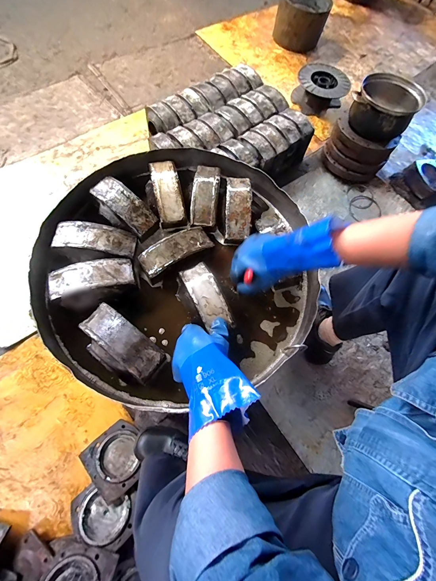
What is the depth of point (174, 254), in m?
0.552
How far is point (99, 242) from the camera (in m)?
0.542
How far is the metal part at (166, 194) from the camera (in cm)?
62.7
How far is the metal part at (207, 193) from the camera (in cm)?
61.7
